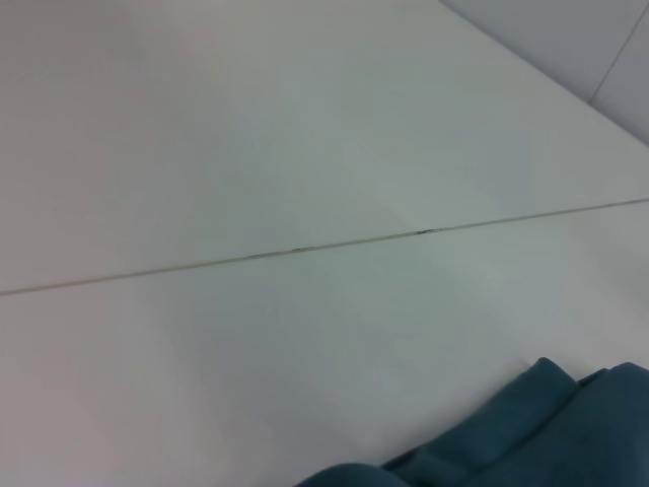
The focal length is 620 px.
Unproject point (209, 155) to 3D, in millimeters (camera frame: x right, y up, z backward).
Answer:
(-77, 66, -441)

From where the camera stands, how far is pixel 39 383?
262 millimetres

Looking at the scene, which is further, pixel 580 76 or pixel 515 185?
pixel 580 76

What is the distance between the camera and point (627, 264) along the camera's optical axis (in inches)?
20.20

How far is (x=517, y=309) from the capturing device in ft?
1.35

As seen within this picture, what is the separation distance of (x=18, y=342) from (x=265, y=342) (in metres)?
0.11

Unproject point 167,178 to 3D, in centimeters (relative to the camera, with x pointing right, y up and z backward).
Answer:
(-9.8, 4.5, -40.4)

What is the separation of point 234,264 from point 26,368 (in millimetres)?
127

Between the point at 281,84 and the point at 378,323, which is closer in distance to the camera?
the point at 378,323

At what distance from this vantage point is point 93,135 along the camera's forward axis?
416 millimetres

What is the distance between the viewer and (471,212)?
1.636ft

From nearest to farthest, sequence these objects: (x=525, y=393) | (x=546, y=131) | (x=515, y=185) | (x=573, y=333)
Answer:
(x=525, y=393) < (x=573, y=333) < (x=515, y=185) < (x=546, y=131)

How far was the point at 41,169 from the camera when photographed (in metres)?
0.37

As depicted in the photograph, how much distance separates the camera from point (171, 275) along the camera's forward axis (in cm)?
33.5

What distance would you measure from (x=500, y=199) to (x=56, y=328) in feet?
1.25

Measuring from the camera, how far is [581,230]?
536 mm

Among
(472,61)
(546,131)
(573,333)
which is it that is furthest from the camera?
(472,61)

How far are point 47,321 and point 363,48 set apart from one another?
547 millimetres

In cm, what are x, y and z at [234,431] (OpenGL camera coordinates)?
(-3.6, -8.1, -27.2)

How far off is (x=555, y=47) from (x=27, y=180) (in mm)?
768

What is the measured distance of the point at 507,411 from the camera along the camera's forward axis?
0.30 meters

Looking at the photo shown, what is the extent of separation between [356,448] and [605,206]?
42.3 centimetres

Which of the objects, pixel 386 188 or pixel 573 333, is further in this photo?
pixel 386 188
